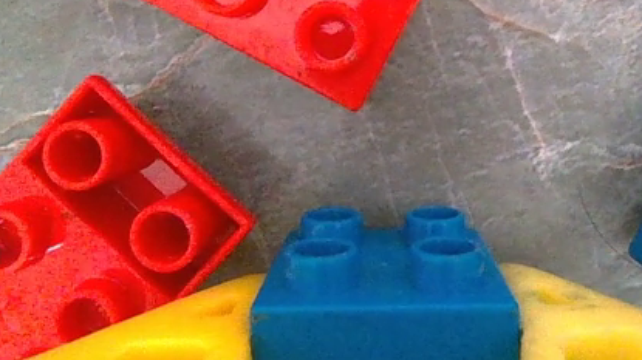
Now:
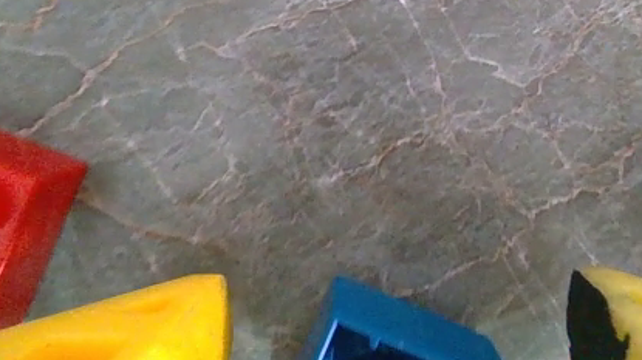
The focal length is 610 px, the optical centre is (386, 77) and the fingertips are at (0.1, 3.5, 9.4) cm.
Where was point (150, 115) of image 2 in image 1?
out of view
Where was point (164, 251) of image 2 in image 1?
[523, 45]
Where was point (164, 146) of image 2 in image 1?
out of view
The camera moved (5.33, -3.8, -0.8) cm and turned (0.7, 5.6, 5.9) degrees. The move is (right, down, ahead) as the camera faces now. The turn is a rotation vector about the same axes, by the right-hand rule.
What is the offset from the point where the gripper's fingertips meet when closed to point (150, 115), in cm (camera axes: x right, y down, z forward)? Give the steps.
In image 1: out of view, so can't triangulate
Depth by eye ≈ 11.2 cm
Right of the camera = (x - centre x) · depth / focal length = (150 - 386) · 11.2 / 610 = -4.3 cm
Down from the camera = (y - centre y) · depth / focal length = (115 - 77) · 11.2 / 610 = 0.7 cm
From the fingertips = (right, down, depth) - fingertips = (-4.3, 0.7, 11.2) - (0.1, 3.5, 9.4) = (-4.4, -2.8, 1.8) cm
Between the fingers? no
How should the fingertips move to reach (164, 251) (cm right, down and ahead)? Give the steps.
In image 1: (523, 45)
Lens distortion: small
Corrected for the turn = (523, 45) rotated by (-0.7, -5.6, -5.9) degrees = (458, 42)
Disparity in x = 458 - 164 = 294 px
Pixels from centre = 458 - 386 = 72 px
Depth = (focal length · move right - pixels from centre · move ahead) / disparity = (610 · 5.33 - 72 · (-0.8)) / 294 = (3251.3 - (-57.6)) / 294 = 3308.9 / 294 = 11.3 cm
Right of the camera = (x - centre x) · depth / focal length = (164 - 386) · 11.3 / 610 = -4.1 cm
Down from the camera = (y - centre y) · depth / focal length = (251 - 77) · 11.3 / 610 = 3.2 cm
From the fingertips = (right, down, depth) - fingertips = (-4.1, 3.2, 11.3) - (0.1, 3.5, 9.4) = (-4.2, -0.3, 1.9) cm
Between the fingers? no
